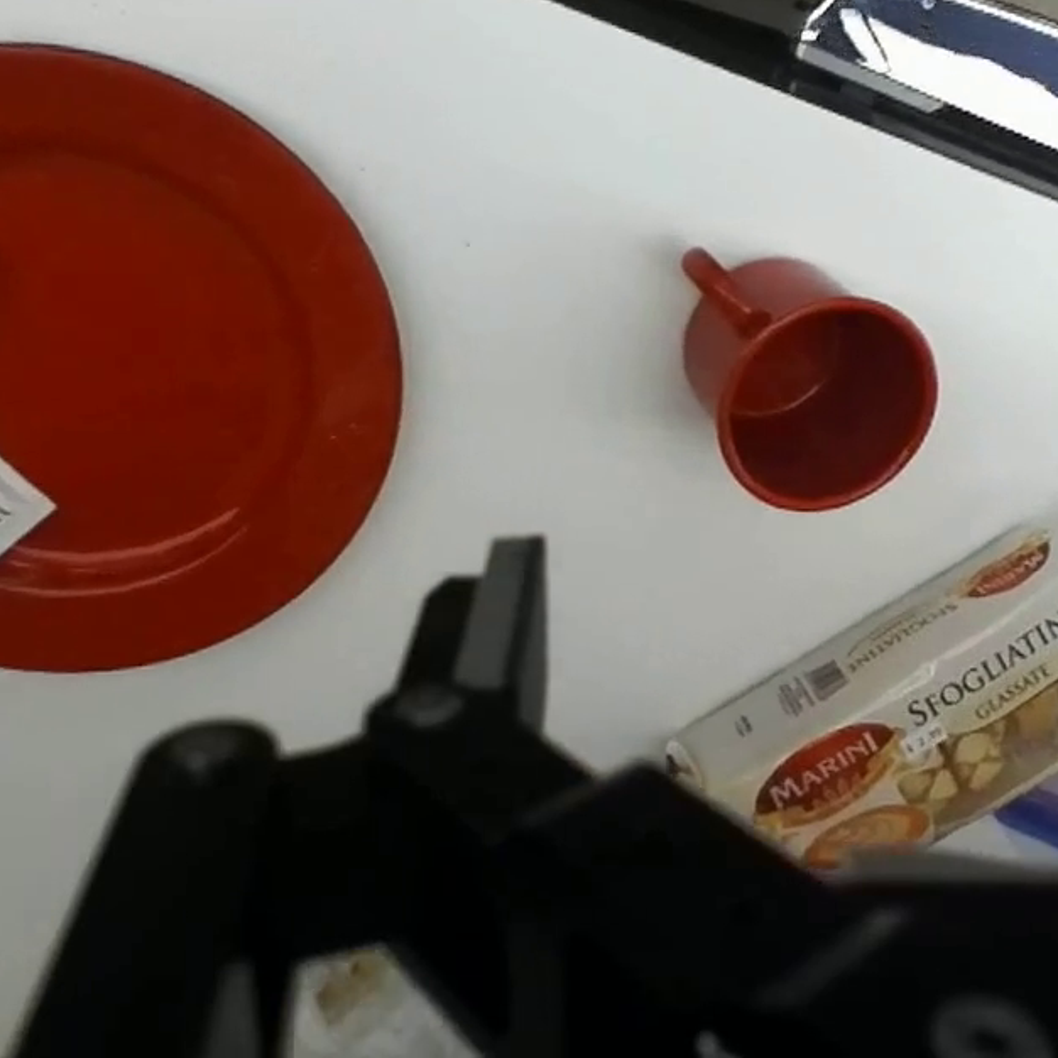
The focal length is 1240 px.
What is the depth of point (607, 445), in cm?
56.1
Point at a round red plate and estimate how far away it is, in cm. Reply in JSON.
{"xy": [147, 342], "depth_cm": 49.5}
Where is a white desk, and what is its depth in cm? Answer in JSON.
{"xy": [528, 179], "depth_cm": 50.5}
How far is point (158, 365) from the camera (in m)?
0.50
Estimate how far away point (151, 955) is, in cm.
8.4
